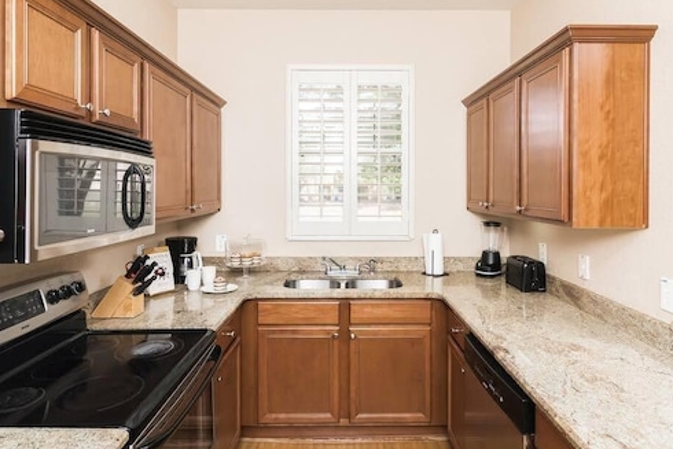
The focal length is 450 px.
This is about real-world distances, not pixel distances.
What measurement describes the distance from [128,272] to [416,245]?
190cm

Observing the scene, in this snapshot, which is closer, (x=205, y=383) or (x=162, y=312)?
(x=205, y=383)

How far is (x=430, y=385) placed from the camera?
8.65ft

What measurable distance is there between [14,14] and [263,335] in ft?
6.35

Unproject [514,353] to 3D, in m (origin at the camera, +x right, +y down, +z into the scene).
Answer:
(0.62, 0.45, 1.58)

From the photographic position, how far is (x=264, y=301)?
264cm

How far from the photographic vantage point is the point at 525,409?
139 cm

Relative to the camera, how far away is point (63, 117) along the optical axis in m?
1.42

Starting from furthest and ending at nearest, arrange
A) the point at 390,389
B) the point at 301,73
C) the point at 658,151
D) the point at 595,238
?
the point at 301,73
the point at 390,389
the point at 595,238
the point at 658,151

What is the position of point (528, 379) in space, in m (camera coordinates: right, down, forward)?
(0.58, 0.47, 1.36)

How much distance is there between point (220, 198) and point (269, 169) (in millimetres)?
405

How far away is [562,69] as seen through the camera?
1761 mm

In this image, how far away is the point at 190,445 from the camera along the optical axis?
63.7 inches

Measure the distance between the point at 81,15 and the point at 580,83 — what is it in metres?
1.84

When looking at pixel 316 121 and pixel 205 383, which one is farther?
pixel 316 121

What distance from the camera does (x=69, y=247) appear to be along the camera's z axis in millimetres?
1315

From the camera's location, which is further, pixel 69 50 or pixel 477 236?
pixel 477 236

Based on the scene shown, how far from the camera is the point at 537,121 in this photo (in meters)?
2.02

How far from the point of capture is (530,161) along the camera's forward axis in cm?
210

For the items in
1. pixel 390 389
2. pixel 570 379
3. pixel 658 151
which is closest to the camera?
pixel 570 379

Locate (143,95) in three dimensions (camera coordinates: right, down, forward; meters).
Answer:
(-0.87, -0.59, 2.02)

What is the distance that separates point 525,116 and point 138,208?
1.79 meters

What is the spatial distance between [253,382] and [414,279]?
119 centimetres
